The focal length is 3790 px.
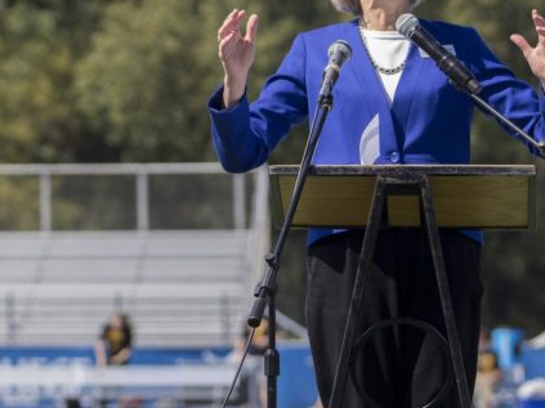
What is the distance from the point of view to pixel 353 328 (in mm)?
9634

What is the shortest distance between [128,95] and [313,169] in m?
62.6

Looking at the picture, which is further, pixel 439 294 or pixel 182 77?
pixel 182 77

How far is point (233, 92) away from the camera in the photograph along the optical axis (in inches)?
400

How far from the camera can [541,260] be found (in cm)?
6581

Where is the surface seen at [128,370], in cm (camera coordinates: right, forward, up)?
(-155, 4093, -179)

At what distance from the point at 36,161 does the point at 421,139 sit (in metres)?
67.0

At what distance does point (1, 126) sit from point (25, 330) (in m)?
28.1

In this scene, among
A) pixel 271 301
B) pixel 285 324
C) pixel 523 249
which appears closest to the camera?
pixel 271 301

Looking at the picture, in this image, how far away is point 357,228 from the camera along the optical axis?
10.2 meters

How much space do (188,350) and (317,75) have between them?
105ft

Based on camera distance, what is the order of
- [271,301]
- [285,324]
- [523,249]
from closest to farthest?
1. [271,301]
2. [285,324]
3. [523,249]

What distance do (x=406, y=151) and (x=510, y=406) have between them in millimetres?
30602

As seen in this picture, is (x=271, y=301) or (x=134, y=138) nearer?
(x=271, y=301)

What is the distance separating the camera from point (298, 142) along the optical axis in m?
68.9

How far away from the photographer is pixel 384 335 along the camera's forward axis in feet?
33.2

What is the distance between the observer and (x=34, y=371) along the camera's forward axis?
41.8 meters

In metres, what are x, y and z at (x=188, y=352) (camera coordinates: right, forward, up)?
(-0.94, 42.79, -1.67)

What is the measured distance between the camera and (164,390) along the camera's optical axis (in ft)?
138

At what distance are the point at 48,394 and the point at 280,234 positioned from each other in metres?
33.1

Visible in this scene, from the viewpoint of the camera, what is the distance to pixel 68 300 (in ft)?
160

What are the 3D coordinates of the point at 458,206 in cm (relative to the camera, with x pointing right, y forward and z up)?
(49, 992, -1)
